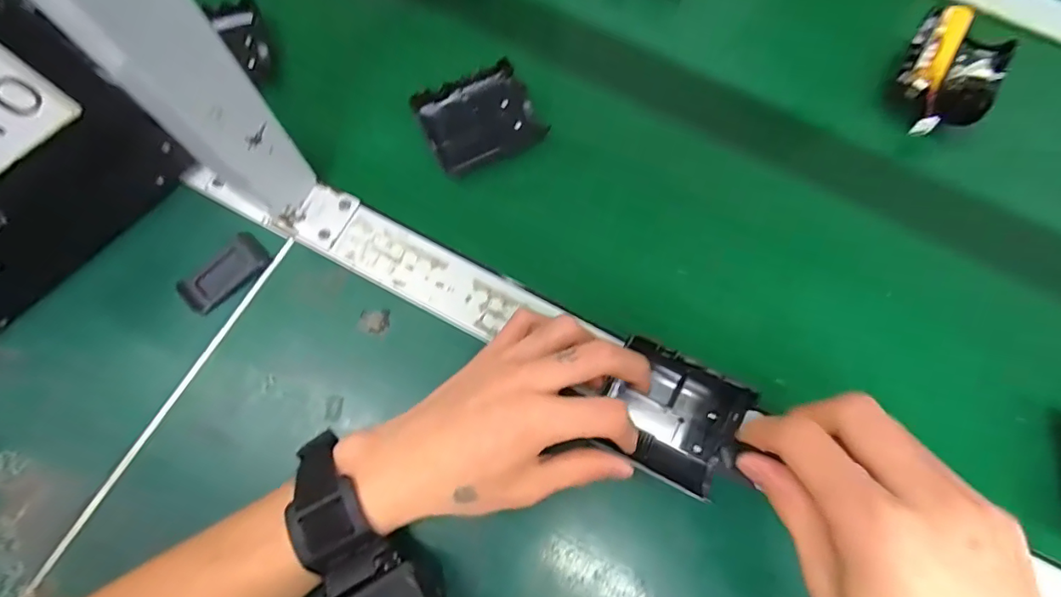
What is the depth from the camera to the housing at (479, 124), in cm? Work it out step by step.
Edges: (426, 139), (528, 96)
Real span parallel to the image plane ≈ 7.9 cm
Apparent span = √((528 - 426)² + (139 - 96)²) = 111 px
Focal length ≈ 500 px
Depth = focal length · real span / apparent span = 500 · 7.9 / 111 = 35.6 cm
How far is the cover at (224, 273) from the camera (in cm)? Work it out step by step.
Edges: (187, 304), (262, 244)
Real span parallel to the image plane ≈ 6.2 cm
Apparent span = √((262 - 187)² + (304 - 244)²) = 96 px
Depth = focal length · real span / apparent span = 500 · 6.2 / 96 = 32.3 cm
